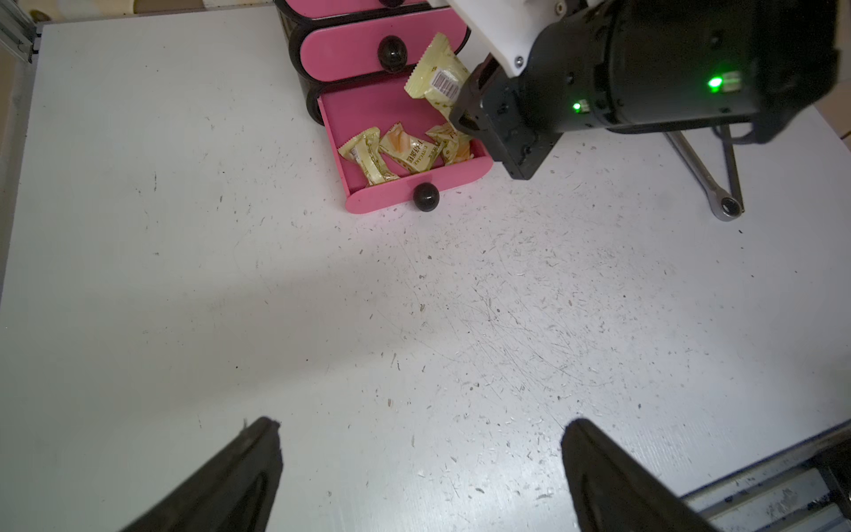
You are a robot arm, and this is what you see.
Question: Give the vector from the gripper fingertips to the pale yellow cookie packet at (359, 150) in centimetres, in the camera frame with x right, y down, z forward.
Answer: -7.1, -16.7, 22.8

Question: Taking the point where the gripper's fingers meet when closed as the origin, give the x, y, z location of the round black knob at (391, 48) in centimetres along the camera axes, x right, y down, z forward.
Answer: -3.3, -25.1, 19.9

